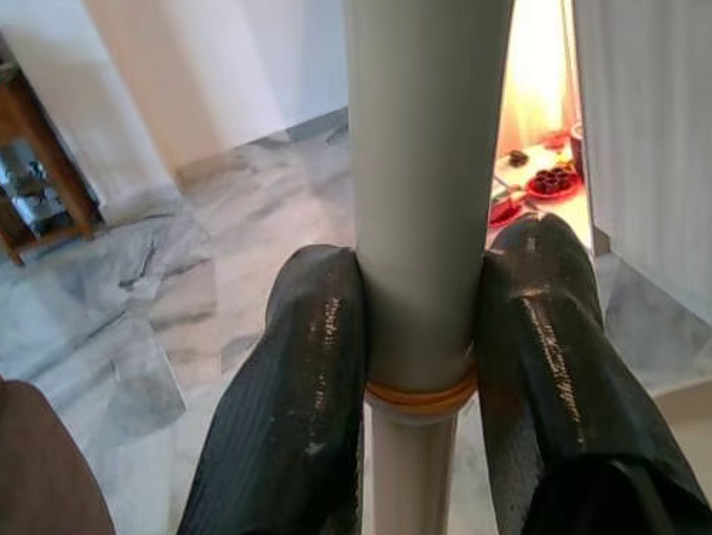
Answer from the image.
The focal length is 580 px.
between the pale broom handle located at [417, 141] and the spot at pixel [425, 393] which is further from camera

the spot at pixel [425, 393]

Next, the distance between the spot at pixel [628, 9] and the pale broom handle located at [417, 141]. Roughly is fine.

40 in

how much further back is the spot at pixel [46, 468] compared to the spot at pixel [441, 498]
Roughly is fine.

29 in

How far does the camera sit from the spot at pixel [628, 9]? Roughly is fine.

35 in

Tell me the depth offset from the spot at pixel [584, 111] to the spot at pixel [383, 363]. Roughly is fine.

-41 in

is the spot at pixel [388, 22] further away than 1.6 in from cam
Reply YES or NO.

YES

